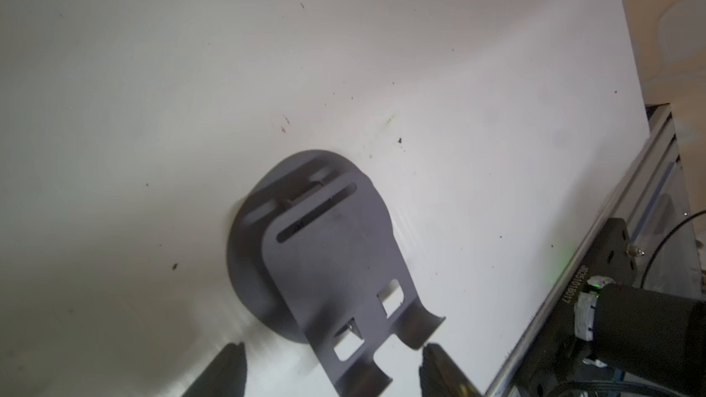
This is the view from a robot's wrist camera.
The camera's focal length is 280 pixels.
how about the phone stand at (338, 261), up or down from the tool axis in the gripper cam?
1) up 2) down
1
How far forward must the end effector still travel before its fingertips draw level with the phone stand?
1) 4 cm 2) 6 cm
1
